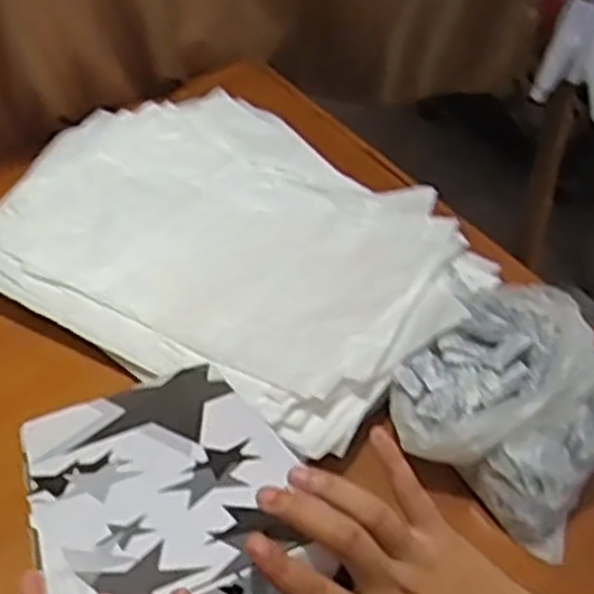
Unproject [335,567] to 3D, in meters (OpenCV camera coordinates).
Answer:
(0.018, 0.123, 0.376)

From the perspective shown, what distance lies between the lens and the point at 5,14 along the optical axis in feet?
2.627

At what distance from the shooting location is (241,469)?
1.530 ft

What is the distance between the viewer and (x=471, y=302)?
0.706 meters

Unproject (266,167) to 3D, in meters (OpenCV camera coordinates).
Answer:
(-0.031, -0.131, 0.868)

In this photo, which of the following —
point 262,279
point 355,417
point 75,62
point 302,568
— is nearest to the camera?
point 302,568

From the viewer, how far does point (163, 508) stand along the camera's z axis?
17.39 inches

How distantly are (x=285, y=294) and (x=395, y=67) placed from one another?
47.7 cm

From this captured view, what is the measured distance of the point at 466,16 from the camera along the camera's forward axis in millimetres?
1052

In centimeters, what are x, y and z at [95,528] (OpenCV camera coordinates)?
(-10.6, 12.2, 43.8)

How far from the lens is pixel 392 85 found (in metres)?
1.135

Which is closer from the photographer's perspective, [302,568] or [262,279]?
[302,568]

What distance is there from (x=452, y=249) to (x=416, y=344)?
11.3 cm

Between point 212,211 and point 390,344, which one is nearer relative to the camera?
point 390,344

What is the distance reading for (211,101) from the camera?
92.0 centimetres

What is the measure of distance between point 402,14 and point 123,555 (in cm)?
82.0

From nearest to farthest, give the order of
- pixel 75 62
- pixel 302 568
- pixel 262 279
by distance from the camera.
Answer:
pixel 302 568
pixel 262 279
pixel 75 62

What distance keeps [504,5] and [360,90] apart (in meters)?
0.207

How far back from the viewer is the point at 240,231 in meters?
0.824

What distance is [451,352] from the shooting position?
687 millimetres

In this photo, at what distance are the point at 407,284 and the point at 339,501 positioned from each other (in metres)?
0.383

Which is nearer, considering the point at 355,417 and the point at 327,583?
the point at 327,583

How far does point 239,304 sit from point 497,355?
0.229 meters
